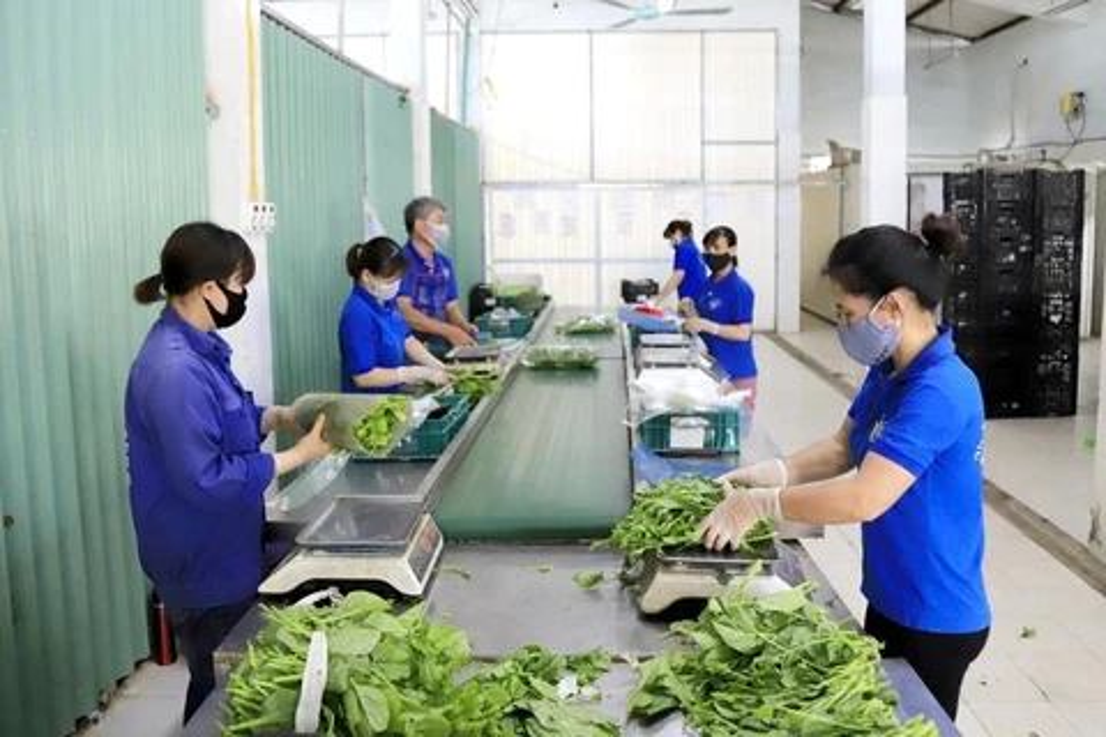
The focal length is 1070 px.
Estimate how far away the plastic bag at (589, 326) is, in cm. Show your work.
Endpoints: (556, 327), (615, 324)
Actual size ≈ 39.3 cm
Size in pixels = √((615 - 556)² + (327 - 324)²) = 59 px
Depth = focal length · actual size / size in pixels = 1070 · 39.3 / 59 = 712.7 cm
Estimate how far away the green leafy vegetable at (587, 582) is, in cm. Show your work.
Endpoints: (572, 580), (605, 577)
Actual size ≈ 7.3 cm
Size in pixels = √((605 - 572)² + (580 - 577)²) = 33 px
Depth = focal length · actual size / size in pixels = 1070 · 7.3 / 33 = 236.7 cm
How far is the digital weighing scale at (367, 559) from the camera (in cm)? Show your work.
Endpoints: (261, 584), (428, 587)
Actual size ≈ 35.2 cm
Size in pixels = √((428 - 261)² + (587 - 584)²) = 167 px
Depth = focal length · actual size / size in pixels = 1070 · 35.2 / 167 = 225.5 cm
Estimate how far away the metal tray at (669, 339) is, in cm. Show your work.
Endpoints: (638, 339), (693, 340)
Actual size ≈ 27.4 cm
Size in pixels = √((693 - 638)² + (340 - 339)²) = 55 px
Depth = focal length · actual size / size in pixels = 1070 · 27.4 / 55 = 533.1 cm
